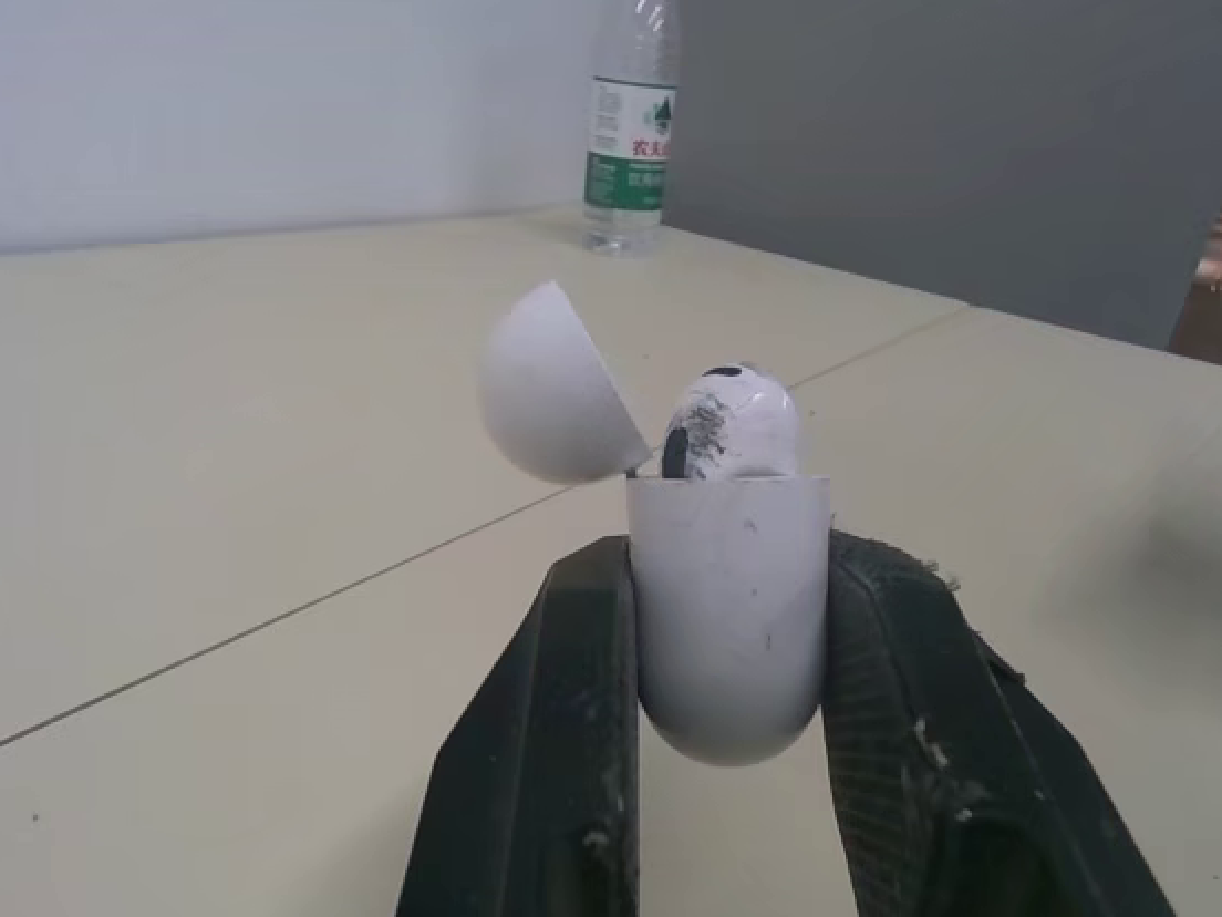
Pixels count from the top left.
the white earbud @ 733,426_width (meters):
0.012
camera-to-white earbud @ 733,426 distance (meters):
0.082
